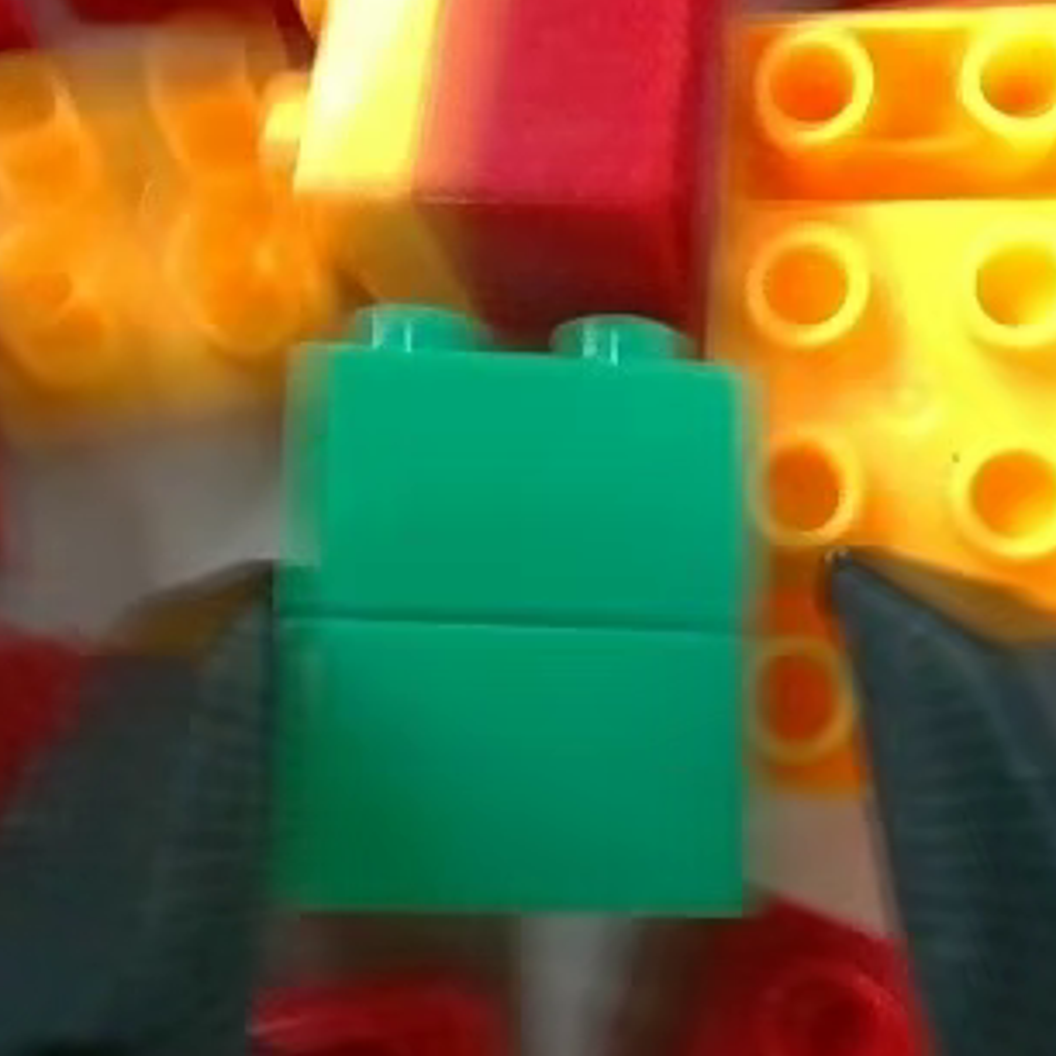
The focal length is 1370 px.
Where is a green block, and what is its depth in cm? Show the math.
Position in the image: (471, 767)
Edges: (280, 765), (743, 770)
Size in the image = √((743 - 280)² + (770 - 765)²) = 463 px
Real size ≈ 3.1 cm
Depth = focal length × real size / size in the image = 1370 × 3.1 / 463 = 9.2 cm
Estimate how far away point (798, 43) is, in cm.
10.7
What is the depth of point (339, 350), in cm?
9.4
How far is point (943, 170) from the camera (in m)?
0.107
